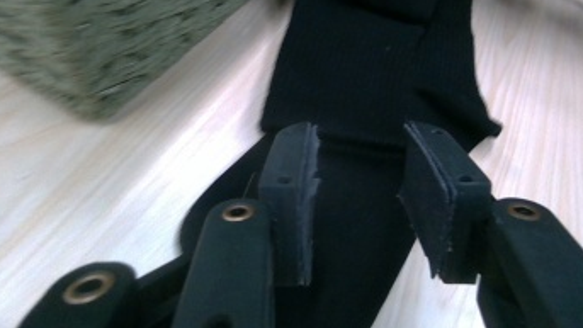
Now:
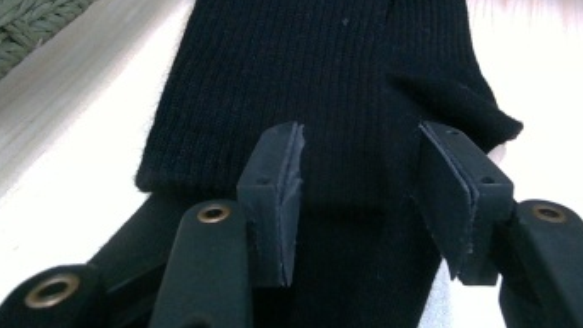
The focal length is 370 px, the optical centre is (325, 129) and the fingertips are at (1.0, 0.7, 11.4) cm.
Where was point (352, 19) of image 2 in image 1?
[393, 46]
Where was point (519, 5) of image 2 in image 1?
[517, 47]
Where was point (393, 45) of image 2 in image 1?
[418, 66]
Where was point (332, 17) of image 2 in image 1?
[379, 44]
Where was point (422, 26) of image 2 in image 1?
[440, 55]
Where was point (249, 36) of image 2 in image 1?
[322, 51]
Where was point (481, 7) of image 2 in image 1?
[487, 46]
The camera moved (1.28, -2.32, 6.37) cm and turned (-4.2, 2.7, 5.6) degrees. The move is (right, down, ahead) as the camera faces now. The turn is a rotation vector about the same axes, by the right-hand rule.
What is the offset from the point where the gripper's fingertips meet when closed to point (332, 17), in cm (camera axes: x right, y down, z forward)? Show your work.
In image 1: (379, 44)
Lens distortion: small, but there's too little parallax to triangulate reliably
Depth ≈ 14.0 cm
Right of the camera = (x − centre x) × depth / focal length = (332 − 325) × 14.0 / 370 = 0.3 cm
Down from the camera = (y − centre y) × depth / focal length = (17 − 129) × 14.0 / 370 = -4.2 cm
From the fingertips = (right, down, depth) − fingertips = (0.3, -4.2, 14.0) − (1.0, 0.7, 11.4) = (-0.7, -4.9, 2.6) cm
Is that point where the fingertips would close? no
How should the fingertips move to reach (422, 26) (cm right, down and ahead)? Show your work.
In image 1: (440, 55)
Lens distortion: small
With the camera's turn undone = (440, 55) rotated by (4.2, -2.7, -5.6) degrees = (414, 17)
Parallax in y = 17 − 26 = -9 px, too small to triangulate
Depth ≈ 15.7 cm
Right of the camera = (x − centre x) × depth / focal length = (422 − 325) × 15.7 / 370 = 4.1 cm
Down from the camera = (y − centre y) × depth / focal length = (26 − 129) × 15.7 / 370 = -4.4 cm
From the fingertips = (right, down, depth) − fingertips = (4.1, -4.4, 15.7) − (1.0, 0.7, 11.4) = (3.1, -5.1, 4.3) cm
Is that point where the fingertips would close? no
